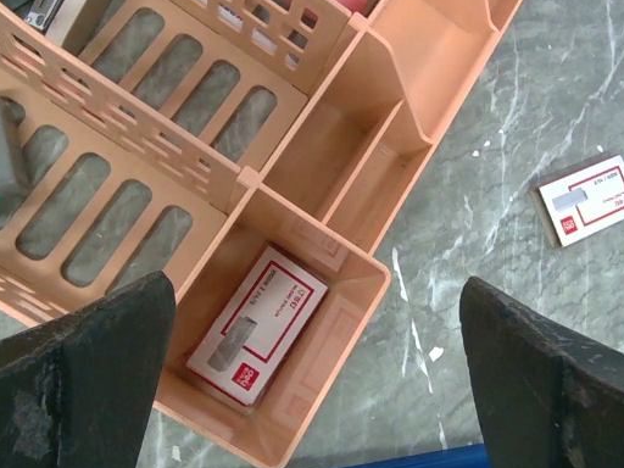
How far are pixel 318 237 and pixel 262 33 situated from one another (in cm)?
11.8

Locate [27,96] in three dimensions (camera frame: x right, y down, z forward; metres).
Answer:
(-0.138, -0.067, 0.258)

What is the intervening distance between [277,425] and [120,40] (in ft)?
0.68

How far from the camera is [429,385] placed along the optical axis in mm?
290

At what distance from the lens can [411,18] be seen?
288mm

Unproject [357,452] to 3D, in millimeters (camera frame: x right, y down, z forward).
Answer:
(24, 115, 277)

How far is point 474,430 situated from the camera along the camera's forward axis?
0.957ft

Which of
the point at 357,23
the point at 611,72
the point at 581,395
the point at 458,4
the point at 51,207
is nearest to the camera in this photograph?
the point at 581,395

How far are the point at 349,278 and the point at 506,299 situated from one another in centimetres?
12.7

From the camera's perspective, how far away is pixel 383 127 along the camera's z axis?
0.23 meters

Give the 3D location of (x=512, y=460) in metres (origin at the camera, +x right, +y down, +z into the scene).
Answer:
(0.040, 0.045, 0.104)

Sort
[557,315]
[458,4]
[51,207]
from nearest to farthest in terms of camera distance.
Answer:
[51,207], [458,4], [557,315]

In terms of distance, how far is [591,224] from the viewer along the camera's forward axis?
0.32m

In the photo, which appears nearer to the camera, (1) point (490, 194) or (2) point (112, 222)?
(2) point (112, 222)

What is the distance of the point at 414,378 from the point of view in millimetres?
289

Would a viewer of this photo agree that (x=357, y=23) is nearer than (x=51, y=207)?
Yes

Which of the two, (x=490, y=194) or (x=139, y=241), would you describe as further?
(x=490, y=194)

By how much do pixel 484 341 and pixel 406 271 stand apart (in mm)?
174

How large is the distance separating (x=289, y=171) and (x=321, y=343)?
0.10 metres

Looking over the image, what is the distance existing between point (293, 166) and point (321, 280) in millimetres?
63

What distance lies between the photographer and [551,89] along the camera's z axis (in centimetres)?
33.4

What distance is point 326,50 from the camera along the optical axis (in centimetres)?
24.1

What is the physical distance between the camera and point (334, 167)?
0.28m
